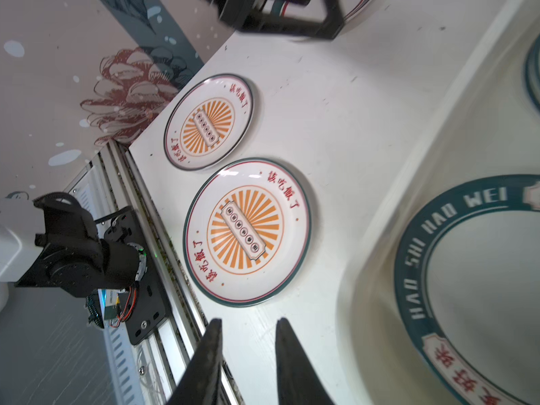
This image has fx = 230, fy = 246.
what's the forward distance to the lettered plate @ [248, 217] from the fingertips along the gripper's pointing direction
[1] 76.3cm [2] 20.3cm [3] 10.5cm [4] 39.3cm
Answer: 2
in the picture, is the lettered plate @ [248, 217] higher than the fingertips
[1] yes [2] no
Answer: 1
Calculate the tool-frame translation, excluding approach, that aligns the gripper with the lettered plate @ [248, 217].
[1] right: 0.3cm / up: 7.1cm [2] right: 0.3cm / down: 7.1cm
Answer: 2
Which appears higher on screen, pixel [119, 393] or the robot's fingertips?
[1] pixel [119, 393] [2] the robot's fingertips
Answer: 2
